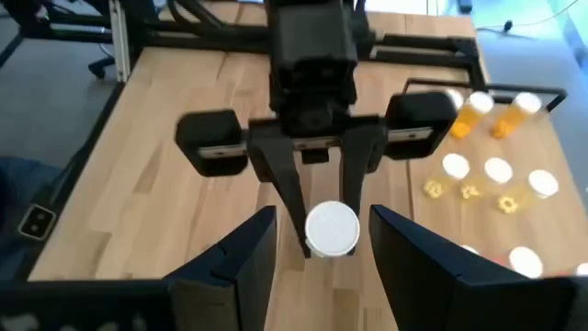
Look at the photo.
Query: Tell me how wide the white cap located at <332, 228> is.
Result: 26 mm
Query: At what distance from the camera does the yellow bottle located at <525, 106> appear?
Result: 334 mm
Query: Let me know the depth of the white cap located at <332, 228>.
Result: 144 mm
